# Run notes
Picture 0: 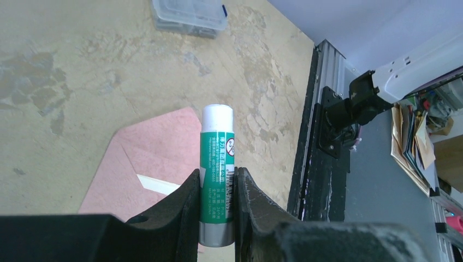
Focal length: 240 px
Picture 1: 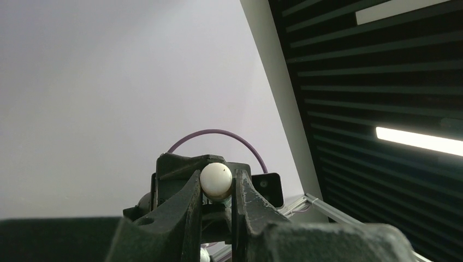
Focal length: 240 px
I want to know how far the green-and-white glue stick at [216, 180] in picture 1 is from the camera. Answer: About 12.0 centimetres.
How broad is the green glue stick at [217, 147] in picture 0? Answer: 1.7 centimetres or so.
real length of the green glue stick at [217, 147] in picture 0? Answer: 7.2 centimetres.
